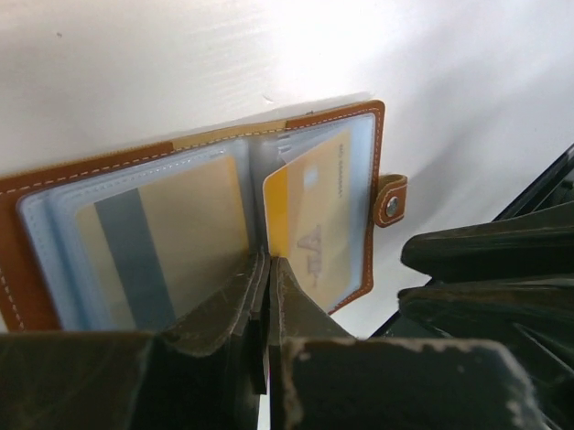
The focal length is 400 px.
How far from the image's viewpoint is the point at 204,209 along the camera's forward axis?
137 millimetres

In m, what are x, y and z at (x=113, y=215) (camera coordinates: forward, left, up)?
(0.118, 0.052, 0.000)

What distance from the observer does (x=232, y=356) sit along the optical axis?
6.3cm

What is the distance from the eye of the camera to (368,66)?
7.07 inches

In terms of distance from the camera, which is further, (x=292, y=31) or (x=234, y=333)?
(x=292, y=31)

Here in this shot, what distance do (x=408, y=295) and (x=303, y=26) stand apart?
108mm

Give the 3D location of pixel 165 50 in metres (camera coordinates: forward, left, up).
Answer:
(0.121, 0.037, 0.050)

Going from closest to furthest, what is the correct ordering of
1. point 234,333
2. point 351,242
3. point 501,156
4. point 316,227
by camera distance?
point 234,333 < point 316,227 < point 351,242 < point 501,156

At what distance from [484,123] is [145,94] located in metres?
0.228

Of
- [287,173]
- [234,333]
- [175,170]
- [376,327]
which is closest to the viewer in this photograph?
[234,333]

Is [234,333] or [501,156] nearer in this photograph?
[234,333]

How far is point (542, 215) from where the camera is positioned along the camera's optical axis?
0.151m

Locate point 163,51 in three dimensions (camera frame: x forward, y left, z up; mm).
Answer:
(121, 38, 50)

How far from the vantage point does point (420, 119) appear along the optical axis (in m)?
0.216

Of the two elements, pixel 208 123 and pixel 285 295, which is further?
pixel 208 123

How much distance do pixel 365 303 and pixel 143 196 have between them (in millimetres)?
149

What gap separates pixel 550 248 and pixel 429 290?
4.9 cm

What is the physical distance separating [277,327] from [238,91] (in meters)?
0.091

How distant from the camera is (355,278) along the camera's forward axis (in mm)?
204

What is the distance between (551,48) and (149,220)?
0.330m

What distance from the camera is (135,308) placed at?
0.427 feet

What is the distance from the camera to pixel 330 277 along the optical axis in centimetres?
18.7

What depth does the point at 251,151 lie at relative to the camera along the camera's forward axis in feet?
0.472
